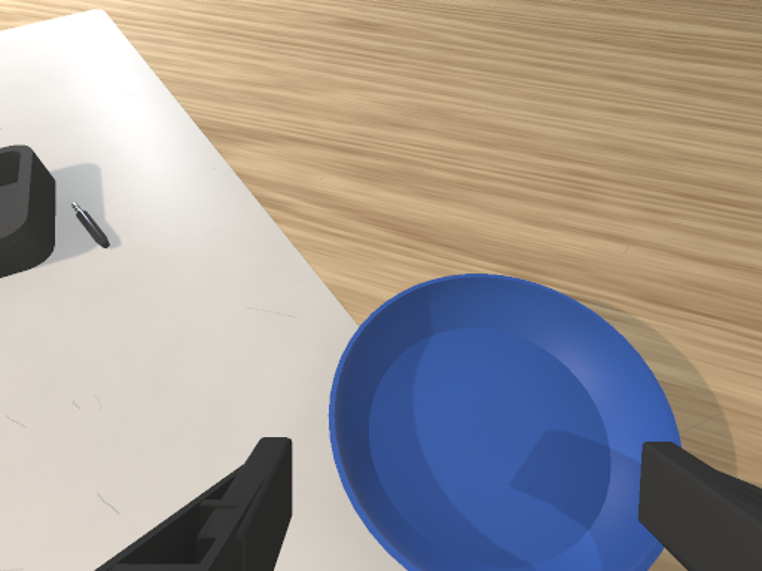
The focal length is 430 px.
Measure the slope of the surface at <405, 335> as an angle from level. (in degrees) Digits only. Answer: 53
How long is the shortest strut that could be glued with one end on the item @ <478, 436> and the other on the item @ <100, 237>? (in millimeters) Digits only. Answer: 174
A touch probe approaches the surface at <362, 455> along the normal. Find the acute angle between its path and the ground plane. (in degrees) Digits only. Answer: 38
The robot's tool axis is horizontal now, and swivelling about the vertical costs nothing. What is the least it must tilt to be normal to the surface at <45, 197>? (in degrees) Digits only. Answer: 0
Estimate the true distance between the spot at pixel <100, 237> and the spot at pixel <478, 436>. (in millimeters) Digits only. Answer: 239
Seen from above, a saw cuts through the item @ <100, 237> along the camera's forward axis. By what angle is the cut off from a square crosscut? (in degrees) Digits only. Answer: 46
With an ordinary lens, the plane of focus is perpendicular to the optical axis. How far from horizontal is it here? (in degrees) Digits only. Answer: 38
